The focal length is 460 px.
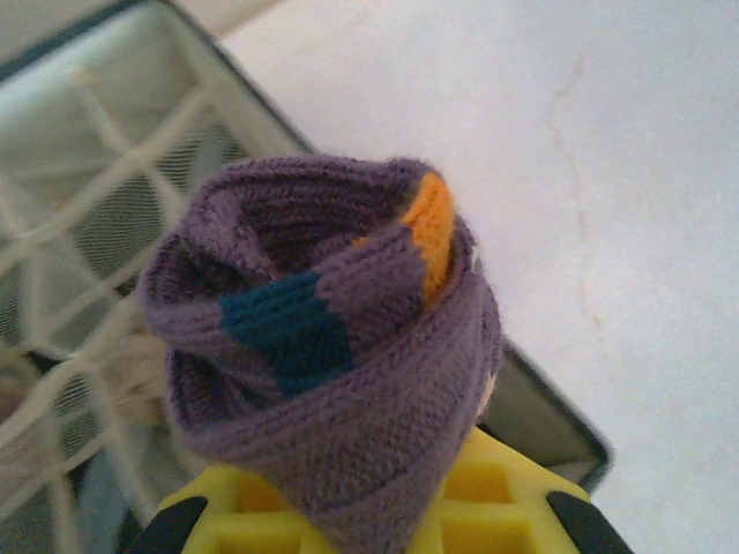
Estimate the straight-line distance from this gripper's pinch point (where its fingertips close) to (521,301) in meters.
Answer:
0.179

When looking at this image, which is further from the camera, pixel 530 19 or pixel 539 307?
pixel 530 19

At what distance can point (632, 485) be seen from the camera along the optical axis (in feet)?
0.690

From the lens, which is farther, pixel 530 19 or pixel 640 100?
pixel 530 19

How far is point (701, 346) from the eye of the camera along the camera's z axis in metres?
0.230

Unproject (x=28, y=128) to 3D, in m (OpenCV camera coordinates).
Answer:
(-0.184, -0.080, 0.242)

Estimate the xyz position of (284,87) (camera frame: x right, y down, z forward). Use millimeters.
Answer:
(-64, -141, 337)

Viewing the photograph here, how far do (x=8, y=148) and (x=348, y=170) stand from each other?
0.262 metres

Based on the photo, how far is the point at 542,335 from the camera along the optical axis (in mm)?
242

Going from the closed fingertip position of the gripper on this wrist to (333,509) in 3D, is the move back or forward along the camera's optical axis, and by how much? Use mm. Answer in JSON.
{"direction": "back", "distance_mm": 41}

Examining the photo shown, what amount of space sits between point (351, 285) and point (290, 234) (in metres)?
0.027

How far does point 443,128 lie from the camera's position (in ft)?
0.996

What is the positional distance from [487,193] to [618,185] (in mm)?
77

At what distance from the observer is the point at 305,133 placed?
31.7 centimetres

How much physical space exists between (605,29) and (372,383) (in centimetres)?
37.0

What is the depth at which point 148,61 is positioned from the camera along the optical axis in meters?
0.240

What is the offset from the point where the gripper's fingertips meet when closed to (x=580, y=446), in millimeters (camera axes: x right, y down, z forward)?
(59, 14, 37)

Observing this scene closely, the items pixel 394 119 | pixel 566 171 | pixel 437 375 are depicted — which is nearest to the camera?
pixel 437 375

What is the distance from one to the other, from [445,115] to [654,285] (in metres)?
0.166

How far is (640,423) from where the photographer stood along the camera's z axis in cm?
22.0

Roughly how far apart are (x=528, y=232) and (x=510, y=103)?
0.099 m

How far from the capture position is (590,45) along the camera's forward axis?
1.038 ft

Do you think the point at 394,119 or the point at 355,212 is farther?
the point at 394,119

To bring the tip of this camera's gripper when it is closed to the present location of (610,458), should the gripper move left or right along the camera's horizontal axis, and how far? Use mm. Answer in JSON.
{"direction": "right", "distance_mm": 63}

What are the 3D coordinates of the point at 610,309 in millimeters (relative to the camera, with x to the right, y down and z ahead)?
(129, 18, 243)

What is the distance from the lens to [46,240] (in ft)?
0.777

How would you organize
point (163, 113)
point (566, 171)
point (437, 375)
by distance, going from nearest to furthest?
1. point (437, 375)
2. point (163, 113)
3. point (566, 171)
